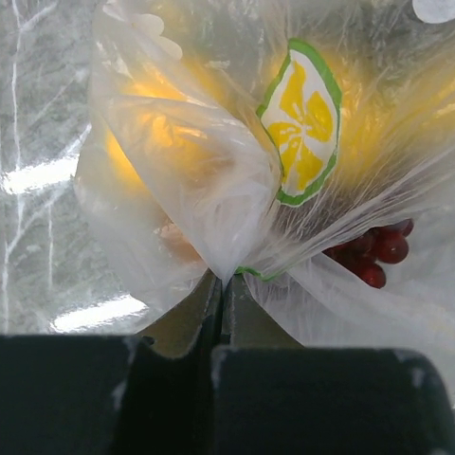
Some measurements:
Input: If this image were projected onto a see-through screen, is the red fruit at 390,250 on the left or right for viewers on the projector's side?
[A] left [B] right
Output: B
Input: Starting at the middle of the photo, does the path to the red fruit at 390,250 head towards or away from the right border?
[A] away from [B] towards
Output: B
